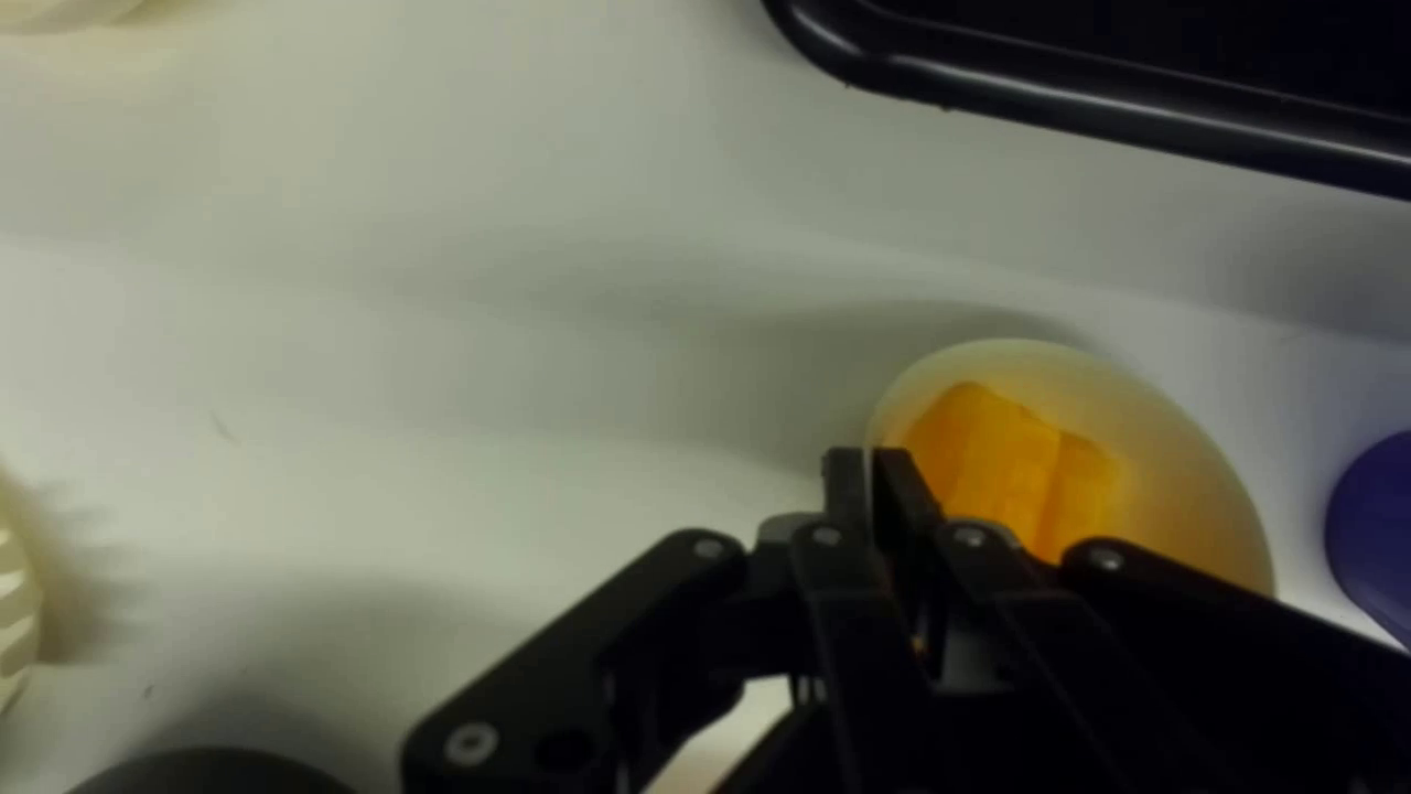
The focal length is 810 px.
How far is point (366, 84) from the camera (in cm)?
18.6
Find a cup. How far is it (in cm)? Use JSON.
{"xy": [1378, 535], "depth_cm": 18.0}
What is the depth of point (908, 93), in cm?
16.3
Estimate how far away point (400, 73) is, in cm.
18.6
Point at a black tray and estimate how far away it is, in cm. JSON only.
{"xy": [1101, 105], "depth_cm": 16.2}
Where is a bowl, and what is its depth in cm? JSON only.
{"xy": [1186, 475], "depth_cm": 18.2}
